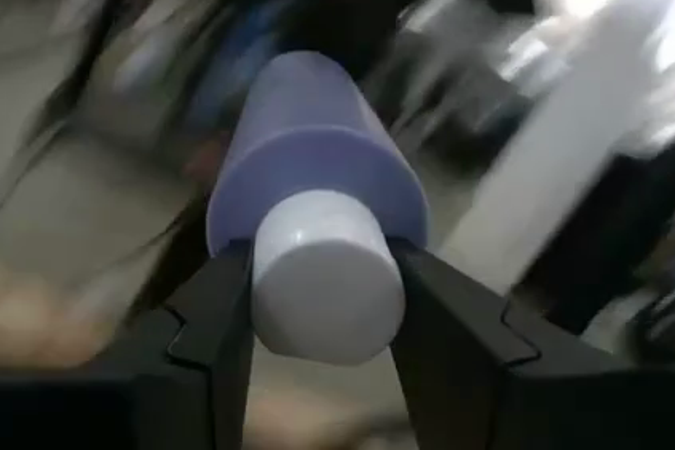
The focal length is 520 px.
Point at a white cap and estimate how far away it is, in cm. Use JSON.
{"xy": [326, 305], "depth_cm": 8.7}
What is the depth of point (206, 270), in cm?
8.8
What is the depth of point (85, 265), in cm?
200.4
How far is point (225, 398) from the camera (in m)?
0.071
